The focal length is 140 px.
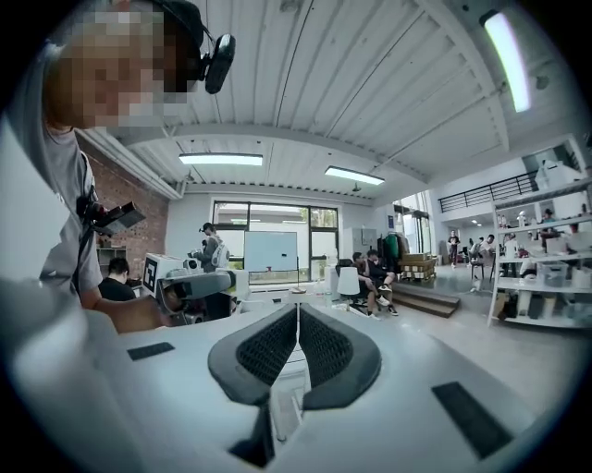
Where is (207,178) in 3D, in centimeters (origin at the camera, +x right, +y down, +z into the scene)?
(-204.7, -132.5, 276.4)

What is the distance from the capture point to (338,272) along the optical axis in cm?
299.6

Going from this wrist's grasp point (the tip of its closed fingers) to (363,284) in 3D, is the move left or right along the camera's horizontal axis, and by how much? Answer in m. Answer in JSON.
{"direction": "right", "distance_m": 1.243}

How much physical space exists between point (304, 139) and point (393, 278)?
293.4cm

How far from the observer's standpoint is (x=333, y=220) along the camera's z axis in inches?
166.13

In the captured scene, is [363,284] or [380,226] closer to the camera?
[363,284]

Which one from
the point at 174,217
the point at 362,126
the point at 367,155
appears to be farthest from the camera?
the point at 174,217

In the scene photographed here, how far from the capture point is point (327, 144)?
1737mm

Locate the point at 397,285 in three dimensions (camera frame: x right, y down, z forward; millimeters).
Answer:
(2729, 1326, 3239)

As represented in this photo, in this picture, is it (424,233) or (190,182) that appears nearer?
(190,182)

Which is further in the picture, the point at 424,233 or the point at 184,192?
the point at 424,233

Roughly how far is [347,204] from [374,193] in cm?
87.8

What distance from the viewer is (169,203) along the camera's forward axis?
9.058 ft

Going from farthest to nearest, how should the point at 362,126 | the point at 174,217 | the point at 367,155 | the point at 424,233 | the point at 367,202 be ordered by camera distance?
the point at 424,233 > the point at 367,202 > the point at 174,217 > the point at 367,155 > the point at 362,126

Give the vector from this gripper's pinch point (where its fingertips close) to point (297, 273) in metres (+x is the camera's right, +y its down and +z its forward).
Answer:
(0.015, 0.972, 3.645)

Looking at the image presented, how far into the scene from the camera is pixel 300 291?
97.5cm

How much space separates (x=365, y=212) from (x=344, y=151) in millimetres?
2936

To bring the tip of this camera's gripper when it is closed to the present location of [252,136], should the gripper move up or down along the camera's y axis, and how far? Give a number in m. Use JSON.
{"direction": "up", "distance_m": 1.302}

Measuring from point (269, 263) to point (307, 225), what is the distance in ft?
5.281

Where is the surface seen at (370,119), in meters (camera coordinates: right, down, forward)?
(0.930, -1.485, 1.350)

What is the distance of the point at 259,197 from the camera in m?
3.543

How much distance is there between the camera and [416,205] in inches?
215.29

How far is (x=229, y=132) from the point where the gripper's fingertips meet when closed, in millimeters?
2033

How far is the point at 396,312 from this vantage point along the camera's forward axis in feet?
7.067

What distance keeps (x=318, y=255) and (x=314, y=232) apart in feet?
2.239

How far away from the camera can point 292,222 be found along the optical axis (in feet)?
12.740

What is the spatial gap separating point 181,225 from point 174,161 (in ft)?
5.125
